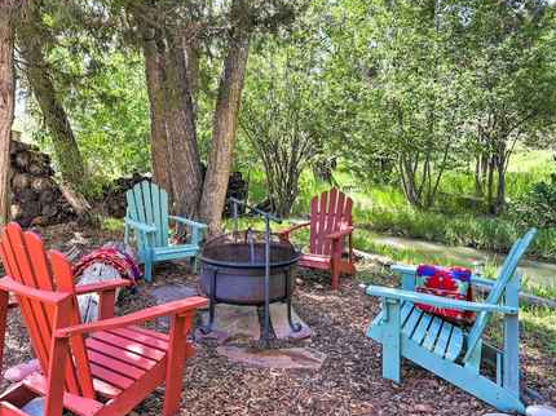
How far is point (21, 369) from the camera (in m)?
2.137
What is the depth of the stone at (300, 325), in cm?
285.0
